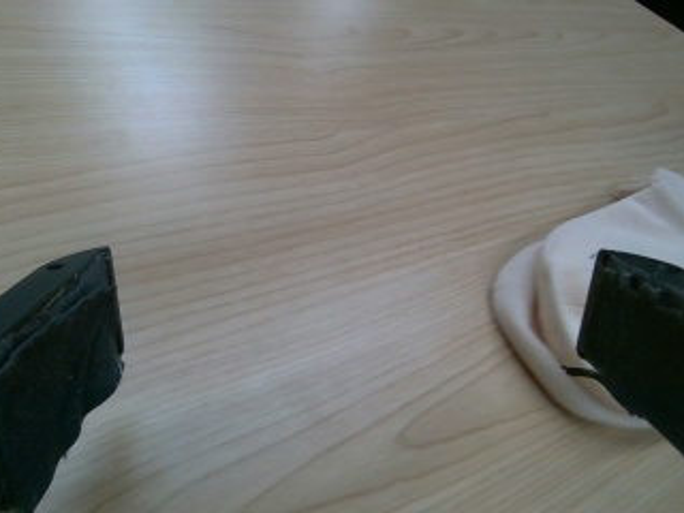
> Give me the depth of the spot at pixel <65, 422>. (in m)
0.067 m
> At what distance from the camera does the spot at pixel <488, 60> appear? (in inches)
12.7 in
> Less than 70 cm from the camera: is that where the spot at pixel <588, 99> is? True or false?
True
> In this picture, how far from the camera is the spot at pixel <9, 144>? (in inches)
6.0 in
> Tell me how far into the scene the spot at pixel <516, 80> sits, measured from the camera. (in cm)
31.6 cm
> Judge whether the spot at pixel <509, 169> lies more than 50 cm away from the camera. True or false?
False
